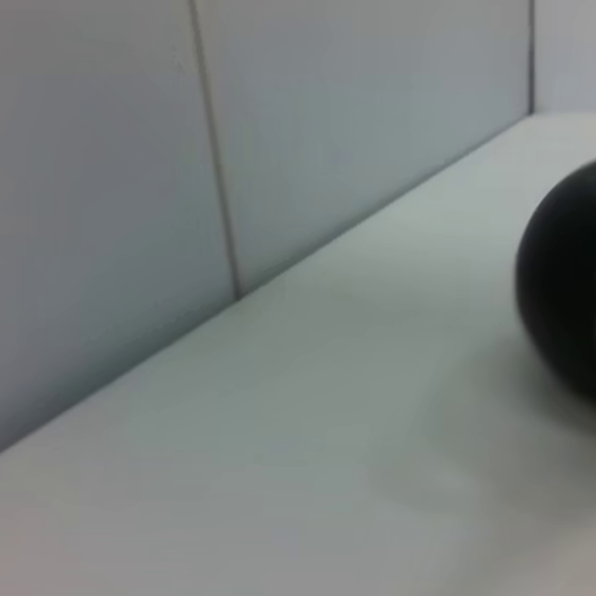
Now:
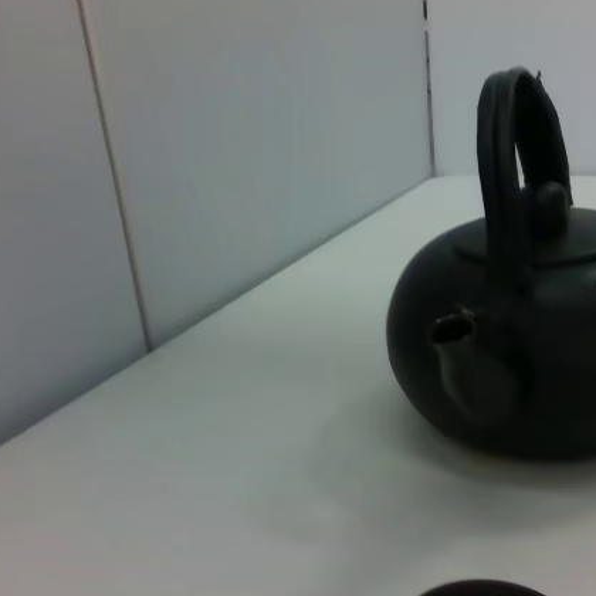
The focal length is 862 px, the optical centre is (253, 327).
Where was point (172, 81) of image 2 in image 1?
[266, 3]
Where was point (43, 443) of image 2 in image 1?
[132, 394]
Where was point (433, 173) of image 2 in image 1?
[531, 110]
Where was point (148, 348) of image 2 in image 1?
[236, 295]
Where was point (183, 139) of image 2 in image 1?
[277, 69]
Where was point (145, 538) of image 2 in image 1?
[249, 499]
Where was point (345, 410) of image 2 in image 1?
[460, 365]
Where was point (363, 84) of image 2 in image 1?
[466, 10]
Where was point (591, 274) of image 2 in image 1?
out of view
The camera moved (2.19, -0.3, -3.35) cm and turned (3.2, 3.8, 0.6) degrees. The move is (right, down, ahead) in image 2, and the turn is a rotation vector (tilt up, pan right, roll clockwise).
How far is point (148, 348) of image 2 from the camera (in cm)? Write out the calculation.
Match in image 1: (236, 295)
Lens distortion: small
Without the rotation = (236, 295) rotated by (-3.2, -3.8, -0.6) degrees = (179, 344)
Disparity in x = 179 - 148 = 31 px
Pixels from centre = 179 - 253 = -74 px
Depth = (focal length * move right - pixels from centre * move ahead) / disparity = (862 * 2.19 - (-74) * (-3.35)) / 31 = (1887.78 - 247.9) / 31 = 1639.88 / 31 = 52.9 cm
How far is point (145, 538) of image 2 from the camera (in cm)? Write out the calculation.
Match in image 1: (249, 499)
Lens distortion: small
Without the rotation = (249, 499) rotated by (-3.2, -3.8, -0.6) degrees = (193, 551)
Disparity in x = 193 - 145 = 48 px
Pixels from centre = 193 - 253 = -60 px
Depth = (focal length * move right - pixels from centre * move ahead) / disparity = (862 * 2.19 - (-60) * (-3.35)) / 48 = (1887.78 - 201) / 48 = 1686.78 / 48 = 35.1 cm
